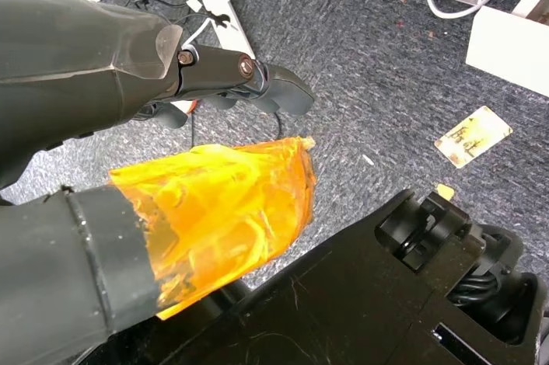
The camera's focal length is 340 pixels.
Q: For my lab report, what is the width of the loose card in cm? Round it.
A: Measured across, the loose card comes to 5 cm.
